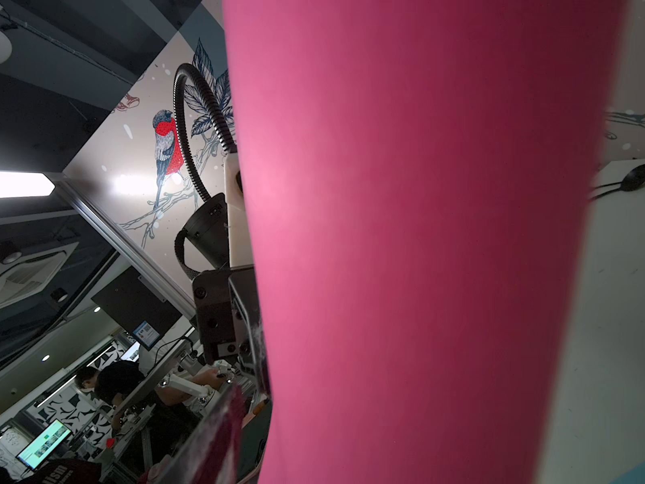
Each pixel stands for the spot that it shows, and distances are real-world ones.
Checking: how far is the point at (574, 401) from the point at (233, 396)? Roughly is fine. About 0.51 m, straight-line.
Checking: how far is the point at (580, 397) from the point at (48, 187)? Roughly is fine. About 1.06 m, straight-line.
Checking: how far is the point at (23, 63) from the point at (103, 303)? Roughly is fine. About 2.13 m, straight-line.
What's the distance from my viewpoint to the point at (233, 396)? Roughly is fine. The depth is 0.07 m.
